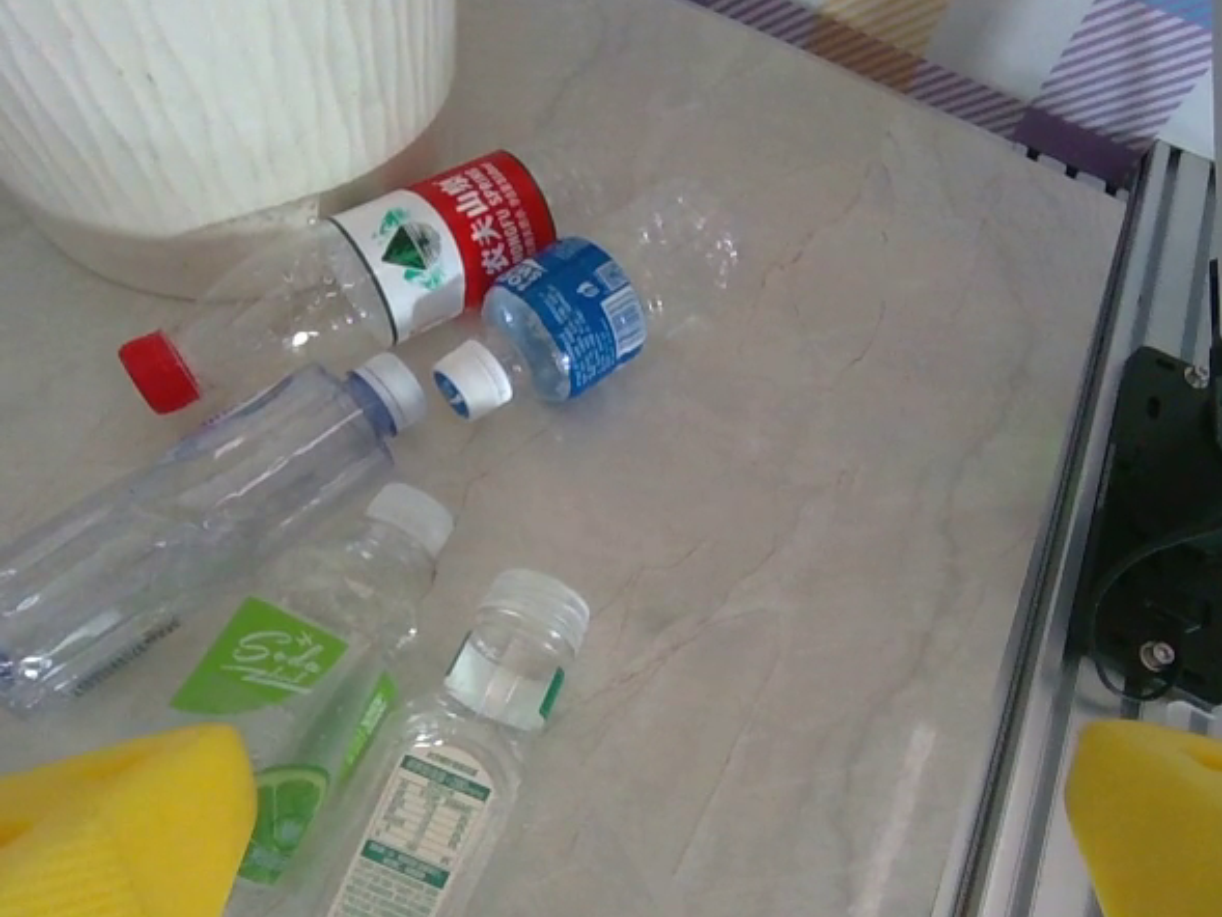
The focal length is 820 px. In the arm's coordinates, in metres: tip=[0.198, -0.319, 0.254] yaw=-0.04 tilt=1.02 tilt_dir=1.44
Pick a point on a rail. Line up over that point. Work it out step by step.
Rail: pixel (1038, 581)
Spot straight below the gripper: (559, 906)
Gap right in the image ≈ 0.219 m
Gap up in the image ≈ 0.138 m
Image right, in the arm's axes = (cos(yaw), sin(yaw)) = (cos(-0.04), sin(-0.04)) = (0.999, -0.040)
Image up, in the arm's axes = (-sin(yaw), cos(yaw)) = (0.040, 0.999)
Move = gap right × image right + gap up × image up = 0.219 × (0.999, -0.040) + 0.138 × (0.040, 0.999) = (0.224, 0.129) m
New position = tip + move = (0.198, -0.319) + (0.224, 0.129) = (0.422, -0.190) m
Distance to move = √(0.224² + 0.129²) = 0.258 m
Lined up before moving (within 0.02 m)? 0.258 ≥ 0.02, so no
